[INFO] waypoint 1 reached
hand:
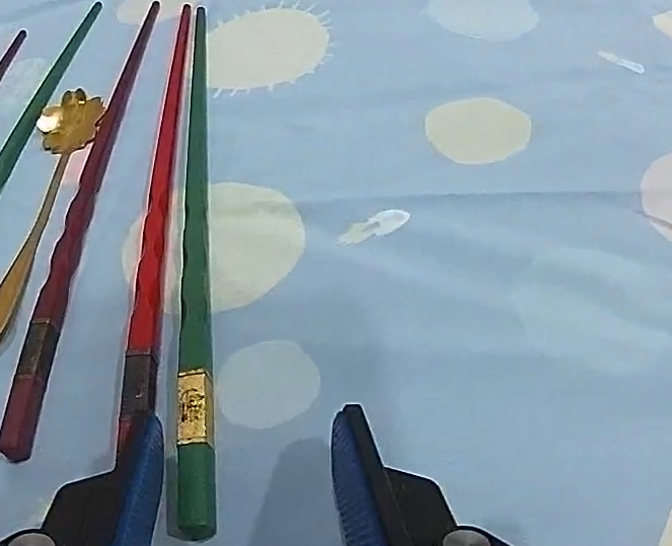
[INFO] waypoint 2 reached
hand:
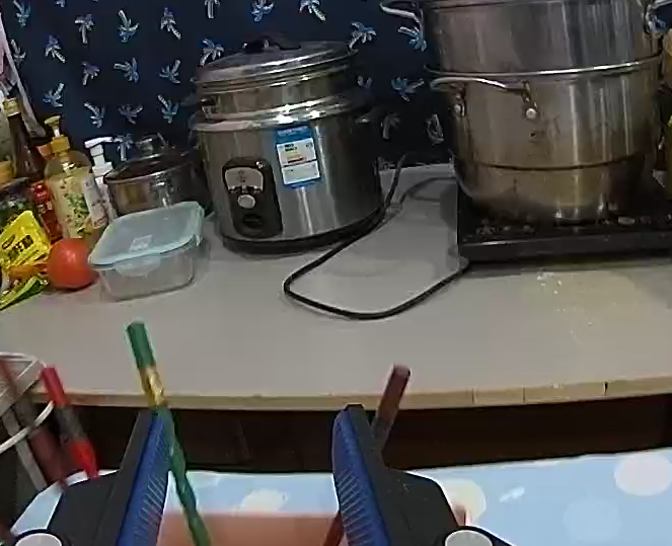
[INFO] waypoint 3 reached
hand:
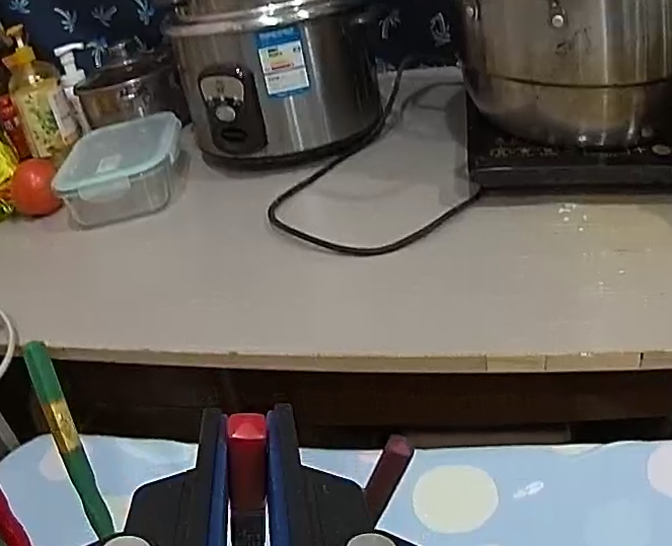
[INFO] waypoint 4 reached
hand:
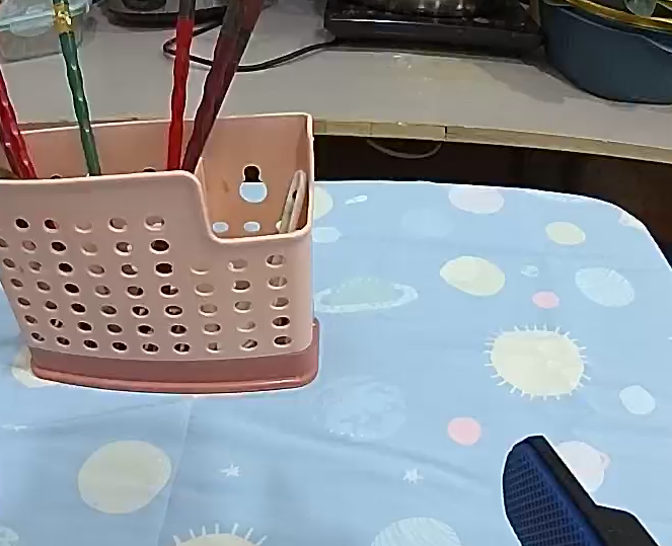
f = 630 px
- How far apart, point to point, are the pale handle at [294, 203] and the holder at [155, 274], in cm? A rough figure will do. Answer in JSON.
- {"answer_cm": 9}
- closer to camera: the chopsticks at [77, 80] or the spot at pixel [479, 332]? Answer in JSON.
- {"answer": "chopsticks at [77, 80]"}
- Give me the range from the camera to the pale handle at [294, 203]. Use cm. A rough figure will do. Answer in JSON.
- {"answer_cm": 35}
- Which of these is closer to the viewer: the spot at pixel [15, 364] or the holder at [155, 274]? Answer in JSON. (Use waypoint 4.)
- {"answer": "holder at [155, 274]"}
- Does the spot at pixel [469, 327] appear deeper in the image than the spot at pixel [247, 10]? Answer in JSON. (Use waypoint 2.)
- {"answer": false}
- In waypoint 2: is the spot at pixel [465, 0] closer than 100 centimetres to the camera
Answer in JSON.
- {"answer": true}
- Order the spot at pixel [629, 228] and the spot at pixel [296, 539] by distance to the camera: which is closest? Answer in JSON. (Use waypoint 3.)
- {"answer": "spot at pixel [296, 539]"}
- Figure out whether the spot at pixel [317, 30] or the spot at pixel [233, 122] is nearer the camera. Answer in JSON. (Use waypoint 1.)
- {"answer": "spot at pixel [233, 122]"}
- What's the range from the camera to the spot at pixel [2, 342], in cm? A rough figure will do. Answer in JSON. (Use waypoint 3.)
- {"answer_cm": 53}
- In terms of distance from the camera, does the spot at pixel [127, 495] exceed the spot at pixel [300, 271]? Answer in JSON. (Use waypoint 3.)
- {"answer": false}
